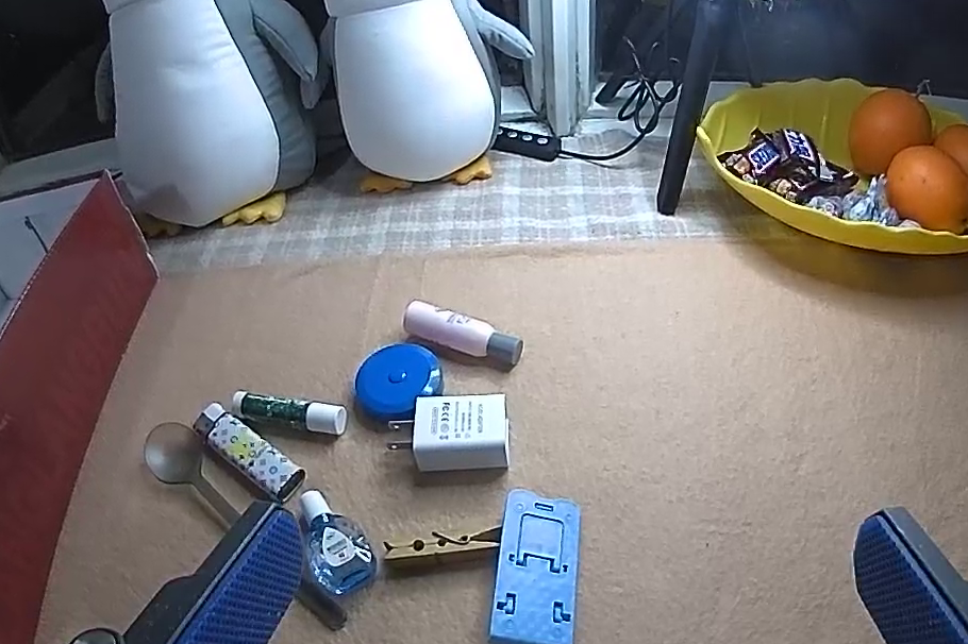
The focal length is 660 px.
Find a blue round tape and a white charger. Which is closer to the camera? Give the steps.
Blue round tape: at (398, 375), depth ≈ 35.8 cm
White charger: at (456, 433), depth ≈ 32.1 cm
Comparison: 32.1 < 35.8
Closer: white charger
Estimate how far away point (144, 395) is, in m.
0.361
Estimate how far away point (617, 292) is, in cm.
42.1
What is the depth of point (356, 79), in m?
0.440
